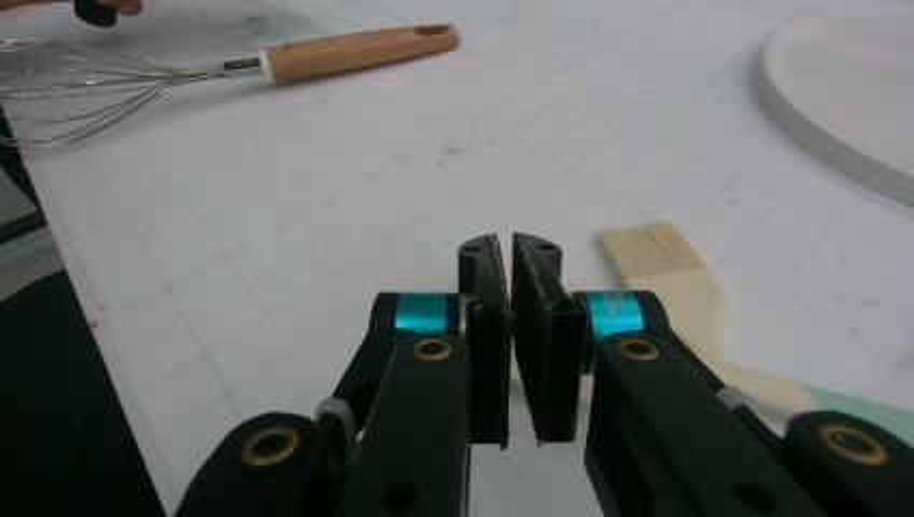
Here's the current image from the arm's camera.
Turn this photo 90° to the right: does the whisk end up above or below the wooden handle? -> above
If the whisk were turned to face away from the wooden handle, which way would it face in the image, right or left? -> left
